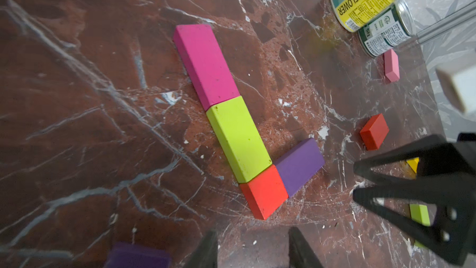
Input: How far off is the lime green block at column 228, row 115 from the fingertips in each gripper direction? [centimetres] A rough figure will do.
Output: 2 cm left, 4 cm up and 7 cm forward
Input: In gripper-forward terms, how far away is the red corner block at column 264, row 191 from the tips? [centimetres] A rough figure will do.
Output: 4 cm
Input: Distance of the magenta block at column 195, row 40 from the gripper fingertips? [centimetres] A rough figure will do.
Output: 13 cm
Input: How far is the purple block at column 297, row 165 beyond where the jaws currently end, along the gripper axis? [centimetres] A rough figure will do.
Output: 7 cm
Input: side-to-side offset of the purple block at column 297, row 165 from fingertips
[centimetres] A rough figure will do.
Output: 4 cm right
